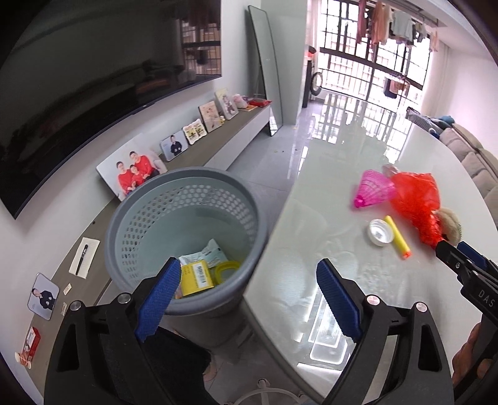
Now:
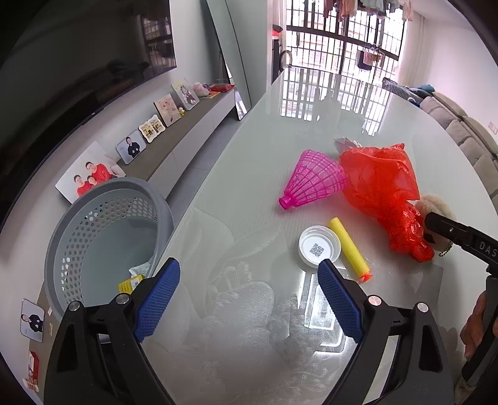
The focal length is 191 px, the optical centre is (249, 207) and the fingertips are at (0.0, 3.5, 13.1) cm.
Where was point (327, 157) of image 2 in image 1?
[382, 175]
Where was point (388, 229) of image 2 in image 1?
[419, 227]
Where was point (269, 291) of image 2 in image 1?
[354, 258]
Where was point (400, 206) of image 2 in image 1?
[428, 211]
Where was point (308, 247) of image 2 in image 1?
[373, 233]
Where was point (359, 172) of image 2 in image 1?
[404, 187]
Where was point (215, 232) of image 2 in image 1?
[314, 217]
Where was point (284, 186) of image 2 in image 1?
[354, 192]
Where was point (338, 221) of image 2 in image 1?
[390, 218]
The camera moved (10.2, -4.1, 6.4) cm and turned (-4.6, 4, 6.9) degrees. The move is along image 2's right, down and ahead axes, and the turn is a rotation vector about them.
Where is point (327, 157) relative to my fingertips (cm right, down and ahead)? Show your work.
Same point in image 1: (382, 175)
Lens distortion: too large to triangulate
Depth by eye ≈ 18.7 cm
Right of the camera ≈ 8.3 cm
Down from the camera ≈ -5.4 cm
Offset = (right, down, depth) − fingertips = (8.3, -5.4, 18.7) − (0.0, 3.5, 13.1) = (8.3, -8.9, 5.6) cm
Would closing now pinch that exact spot? no
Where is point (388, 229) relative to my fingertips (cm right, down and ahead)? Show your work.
Same point in image 1: (419, 227)
Lens distortion: too large to triangulate
Depth by eye ≈ 16.2 cm
Right of the camera ≈ 14.7 cm
Down from the camera ≈ 2.3 cm
Offset = (right, down, depth) − fingertips = (14.7, 2.3, 16.2) − (0.0, 3.5, 13.1) = (14.7, -1.2, 3.1) cm
Would closing now pinch that exact spot? no
